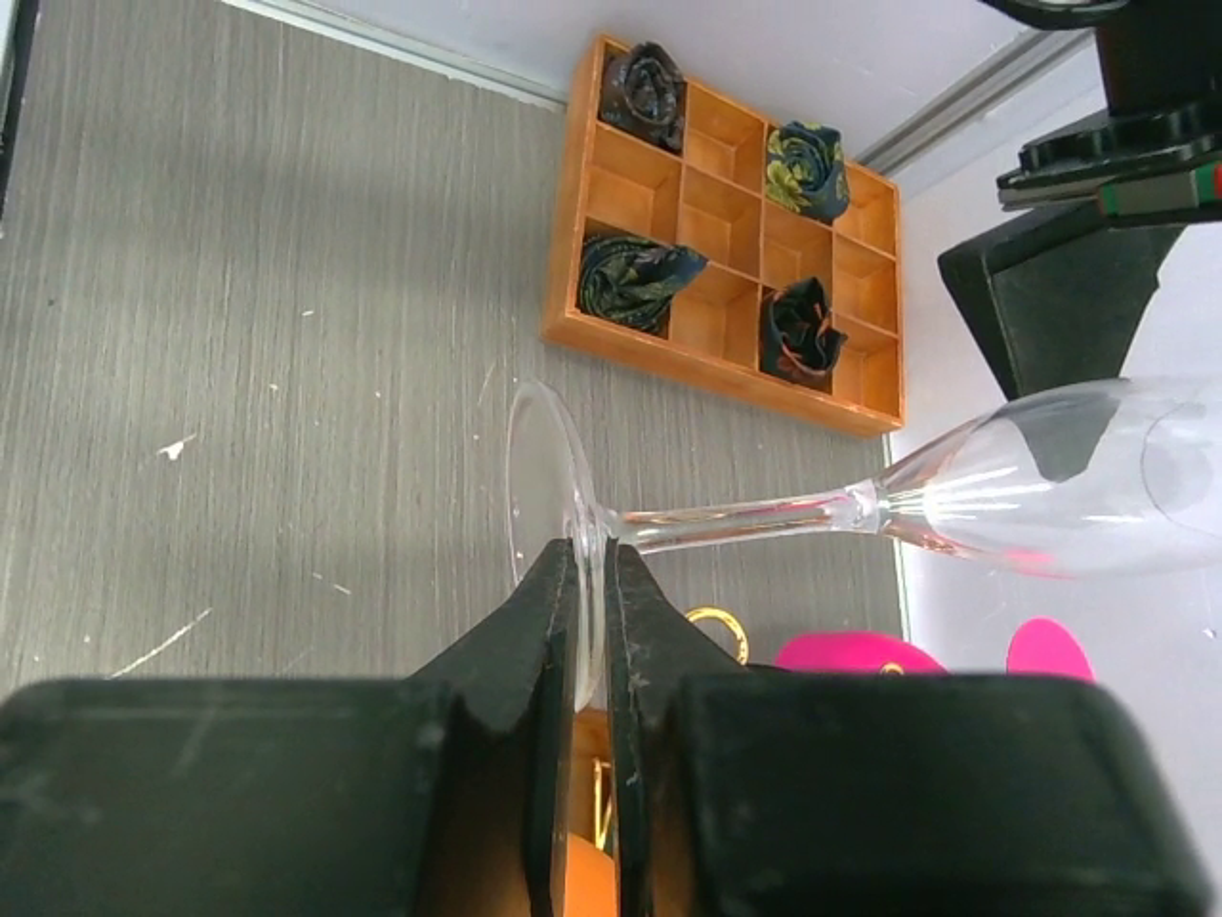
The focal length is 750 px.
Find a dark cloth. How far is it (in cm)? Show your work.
Pixel: (642, 94)
Edge pixels: (639, 138), (645, 42)
Apparent span = sqrt((645 - 639)^2 + (138 - 42)^2) = 96 px
Actual span: about 7.6 cm
Depth = focal length * actual span / apparent span = 750 * 7.6 / 96 = 59.4 cm
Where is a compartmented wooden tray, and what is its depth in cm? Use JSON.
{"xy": [697, 199], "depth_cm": 66.1}
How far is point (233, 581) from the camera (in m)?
0.443
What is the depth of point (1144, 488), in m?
0.178
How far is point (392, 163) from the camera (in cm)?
54.9
